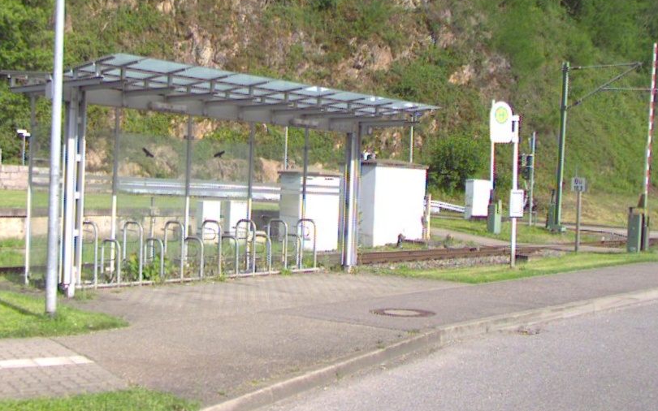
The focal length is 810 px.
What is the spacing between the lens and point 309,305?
10.3 metres

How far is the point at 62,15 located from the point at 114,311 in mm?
3326

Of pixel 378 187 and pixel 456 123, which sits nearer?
pixel 378 187

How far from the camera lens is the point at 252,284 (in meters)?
12.2

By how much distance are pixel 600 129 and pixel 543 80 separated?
17.6 feet

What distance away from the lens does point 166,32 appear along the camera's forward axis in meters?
53.8

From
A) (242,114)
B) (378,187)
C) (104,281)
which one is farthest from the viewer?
(378,187)

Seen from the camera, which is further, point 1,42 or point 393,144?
point 393,144

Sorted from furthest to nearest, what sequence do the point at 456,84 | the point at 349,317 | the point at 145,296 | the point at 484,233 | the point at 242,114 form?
the point at 456,84 → the point at 484,233 → the point at 242,114 → the point at 145,296 → the point at 349,317

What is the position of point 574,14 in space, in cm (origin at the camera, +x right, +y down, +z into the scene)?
(2214, -1704, 7951)

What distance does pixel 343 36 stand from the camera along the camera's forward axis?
195 feet

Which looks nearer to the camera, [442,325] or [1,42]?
[442,325]

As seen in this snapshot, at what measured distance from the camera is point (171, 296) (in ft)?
35.2

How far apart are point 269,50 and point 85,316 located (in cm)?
4926

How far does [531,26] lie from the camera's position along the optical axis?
214 feet

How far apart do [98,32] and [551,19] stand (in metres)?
43.7

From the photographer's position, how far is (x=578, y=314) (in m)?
11.5

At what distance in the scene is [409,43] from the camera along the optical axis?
61.5 m

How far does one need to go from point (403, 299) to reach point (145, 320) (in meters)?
4.00

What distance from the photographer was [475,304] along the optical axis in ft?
35.9

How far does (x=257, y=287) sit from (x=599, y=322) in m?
4.54

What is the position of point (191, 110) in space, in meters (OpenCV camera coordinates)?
(-2.01, -1.34, 11.61)

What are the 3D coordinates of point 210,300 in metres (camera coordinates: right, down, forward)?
(-1.56, 1.20, 10.52)
